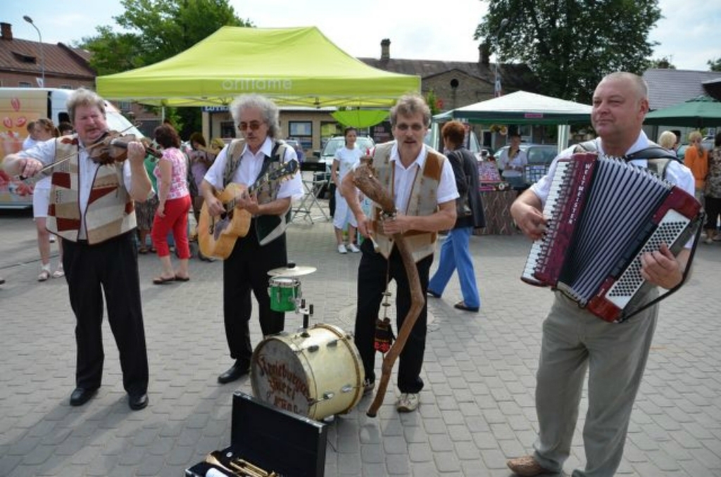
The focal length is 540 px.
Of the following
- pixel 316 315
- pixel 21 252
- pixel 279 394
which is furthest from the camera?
pixel 21 252

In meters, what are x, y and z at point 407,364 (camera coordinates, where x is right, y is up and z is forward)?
(0.31, -0.84, 3.61)

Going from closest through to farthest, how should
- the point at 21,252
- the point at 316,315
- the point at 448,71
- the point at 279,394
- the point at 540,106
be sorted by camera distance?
the point at 279,394
the point at 316,315
the point at 21,252
the point at 540,106
the point at 448,71

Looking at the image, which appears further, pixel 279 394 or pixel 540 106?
pixel 540 106

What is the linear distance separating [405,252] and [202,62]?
765 cm

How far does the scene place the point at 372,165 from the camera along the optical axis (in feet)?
11.2

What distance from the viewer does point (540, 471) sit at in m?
2.98

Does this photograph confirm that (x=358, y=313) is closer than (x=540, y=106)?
Yes

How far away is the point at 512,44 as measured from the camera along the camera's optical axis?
1628 inches

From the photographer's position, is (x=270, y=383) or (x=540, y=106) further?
(x=540, y=106)

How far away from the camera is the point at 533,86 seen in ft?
135

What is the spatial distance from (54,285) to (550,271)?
21.1ft

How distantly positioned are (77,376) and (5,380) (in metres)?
0.76

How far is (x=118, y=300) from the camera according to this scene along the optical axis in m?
3.62

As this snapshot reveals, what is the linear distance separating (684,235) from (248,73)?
796 cm

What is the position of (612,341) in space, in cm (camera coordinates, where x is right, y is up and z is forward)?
(115, -47, 248)

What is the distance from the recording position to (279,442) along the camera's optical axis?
2.69m

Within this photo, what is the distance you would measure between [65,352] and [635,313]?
14.6ft

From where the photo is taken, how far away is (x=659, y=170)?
2.29 meters

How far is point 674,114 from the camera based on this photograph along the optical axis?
12.6 m

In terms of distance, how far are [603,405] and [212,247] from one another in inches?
105

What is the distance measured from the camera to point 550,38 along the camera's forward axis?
1543 inches

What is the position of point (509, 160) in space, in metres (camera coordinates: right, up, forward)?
(3.31, 1.73, 12.02)
